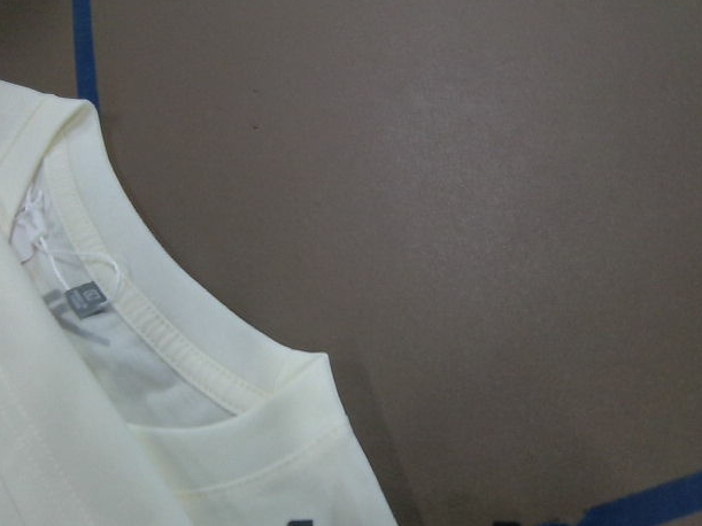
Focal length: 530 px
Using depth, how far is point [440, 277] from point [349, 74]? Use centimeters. 10.9 cm.
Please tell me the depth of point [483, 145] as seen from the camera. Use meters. 0.219 m.
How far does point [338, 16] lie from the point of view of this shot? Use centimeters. 26.0 cm.
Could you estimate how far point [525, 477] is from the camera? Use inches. 6.5 in.
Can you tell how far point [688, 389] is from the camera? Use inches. 6.7 in.
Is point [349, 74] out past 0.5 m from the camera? No.
